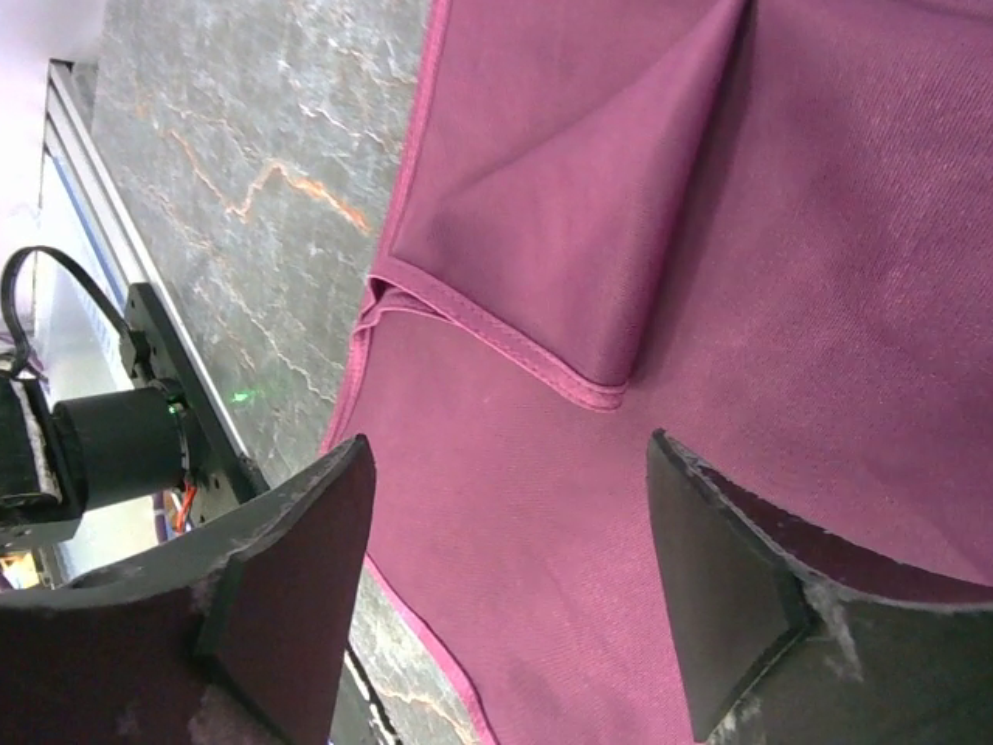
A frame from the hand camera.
With 30 millimeters more along my pointing direction, would I still be short of the cloth @ (782, 225)?
Yep
Determine if the cloth @ (782, 225) is positioned left of the end effector.
Nope
